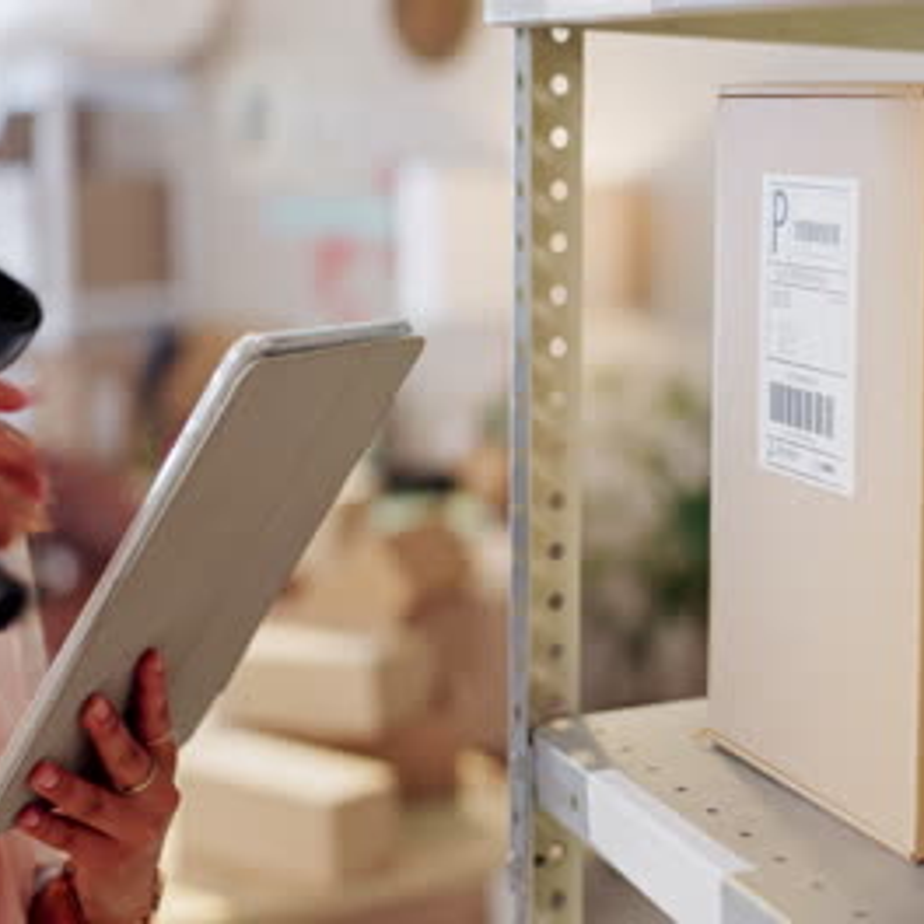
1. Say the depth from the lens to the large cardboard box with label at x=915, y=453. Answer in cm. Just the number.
129.3
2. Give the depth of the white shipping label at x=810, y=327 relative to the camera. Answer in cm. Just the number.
137.4
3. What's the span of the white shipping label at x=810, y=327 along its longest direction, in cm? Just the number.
15.4
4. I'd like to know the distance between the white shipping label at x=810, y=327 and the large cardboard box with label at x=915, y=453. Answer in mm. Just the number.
114
